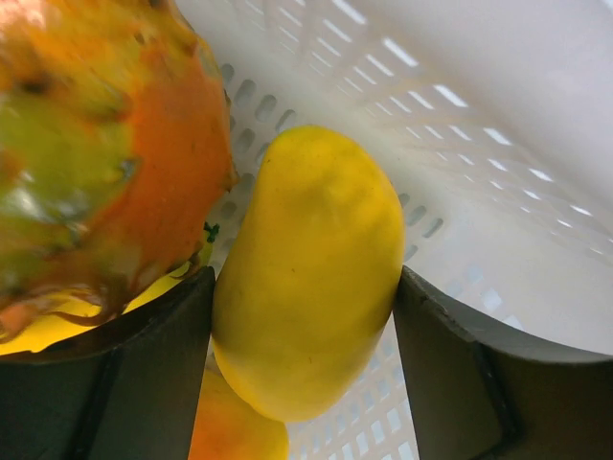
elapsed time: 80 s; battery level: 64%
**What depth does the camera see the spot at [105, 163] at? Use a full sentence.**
From where the picture was taken, the spot at [105, 163] is about 7.3 cm away.

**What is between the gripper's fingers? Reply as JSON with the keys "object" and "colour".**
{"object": "smooth fruit-like item", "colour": "yellow"}

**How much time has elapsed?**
80 seconds

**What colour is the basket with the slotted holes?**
The basket is white.

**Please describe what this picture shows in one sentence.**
A dark two-fingered gripper is at a smooth yellow fruit-like object inside a white slotted basket, with a bumpy orange and green object and other yellow and orange items nearby.

